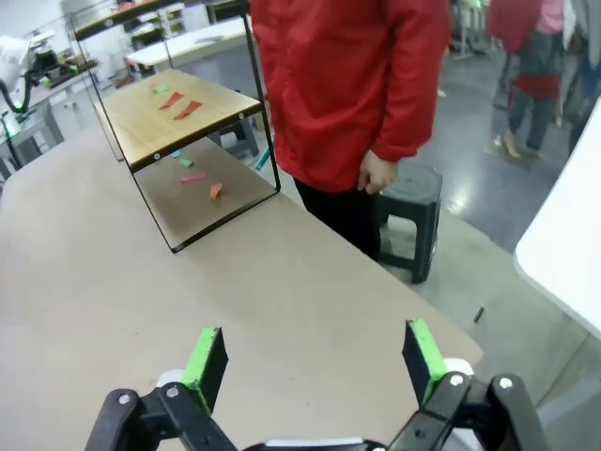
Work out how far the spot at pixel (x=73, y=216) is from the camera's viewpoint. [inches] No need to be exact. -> Approx. 23 inches.
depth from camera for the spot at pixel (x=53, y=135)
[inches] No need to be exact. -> Approx. 72 inches.
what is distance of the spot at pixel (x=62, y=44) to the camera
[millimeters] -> Approx. 4089 millimeters.
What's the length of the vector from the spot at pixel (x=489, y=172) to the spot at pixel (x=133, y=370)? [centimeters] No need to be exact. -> Approx. 220 centimeters.
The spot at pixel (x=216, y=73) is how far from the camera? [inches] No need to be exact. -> Approx. 124 inches.
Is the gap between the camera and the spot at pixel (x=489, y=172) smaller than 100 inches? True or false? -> True.
